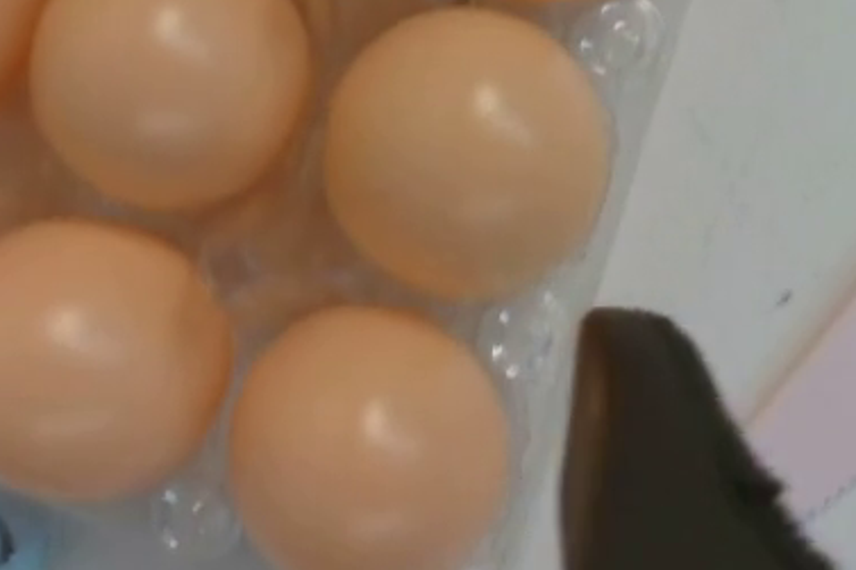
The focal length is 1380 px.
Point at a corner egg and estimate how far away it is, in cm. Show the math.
Location: (368, 455)
Endpoints: (230, 451), (509, 451)
Apparent size = 509 - 230 = 279 px
Real size ≈ 4.2 cm
Depth = focal length × real size / apparent size = 1380 × 4.2 / 279 = 20.8 cm
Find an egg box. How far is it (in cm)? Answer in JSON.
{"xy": [625, 39], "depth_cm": 24.7}
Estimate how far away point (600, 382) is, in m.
0.10
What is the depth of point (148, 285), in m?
0.21
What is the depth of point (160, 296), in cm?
21.4
